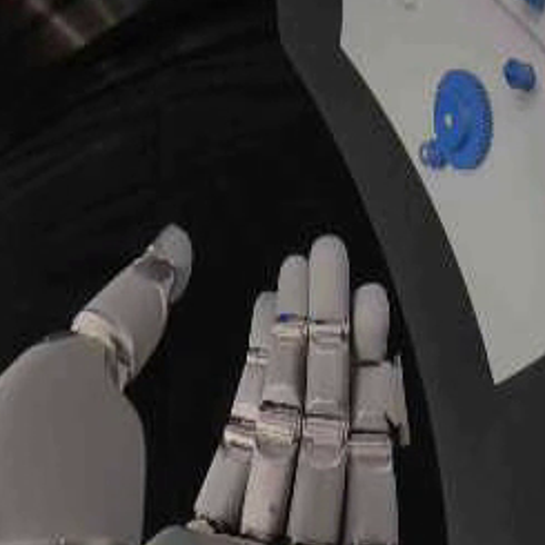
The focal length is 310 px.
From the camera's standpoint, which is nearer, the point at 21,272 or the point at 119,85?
the point at 21,272

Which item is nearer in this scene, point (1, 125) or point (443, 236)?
point (443, 236)

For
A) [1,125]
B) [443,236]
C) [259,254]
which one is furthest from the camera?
[1,125]

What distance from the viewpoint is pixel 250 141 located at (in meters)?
0.81

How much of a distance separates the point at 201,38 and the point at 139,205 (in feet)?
2.07

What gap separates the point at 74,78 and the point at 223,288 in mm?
1022

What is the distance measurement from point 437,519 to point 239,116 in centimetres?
87.6

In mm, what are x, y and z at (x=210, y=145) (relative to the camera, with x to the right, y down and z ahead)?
(-158, -284, 819)

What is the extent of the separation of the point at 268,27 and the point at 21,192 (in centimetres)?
101.6

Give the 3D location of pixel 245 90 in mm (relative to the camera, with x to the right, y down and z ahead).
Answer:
(-59, -455, 912)

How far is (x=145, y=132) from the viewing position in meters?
0.87

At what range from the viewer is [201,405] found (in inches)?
21.12

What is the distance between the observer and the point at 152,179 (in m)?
0.79

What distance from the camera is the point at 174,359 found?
57.6cm

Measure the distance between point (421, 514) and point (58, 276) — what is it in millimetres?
920

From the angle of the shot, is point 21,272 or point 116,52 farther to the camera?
point 116,52

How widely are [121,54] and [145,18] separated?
0.15 meters

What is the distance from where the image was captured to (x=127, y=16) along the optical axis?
930 mm

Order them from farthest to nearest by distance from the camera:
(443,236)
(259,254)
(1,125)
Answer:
(1,125) > (259,254) > (443,236)

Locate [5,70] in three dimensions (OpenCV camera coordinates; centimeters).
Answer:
(-99.1, -75.4, 84.5)

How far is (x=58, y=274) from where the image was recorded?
682 millimetres

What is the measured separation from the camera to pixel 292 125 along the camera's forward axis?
82.9cm

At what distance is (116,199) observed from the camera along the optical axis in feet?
2.53
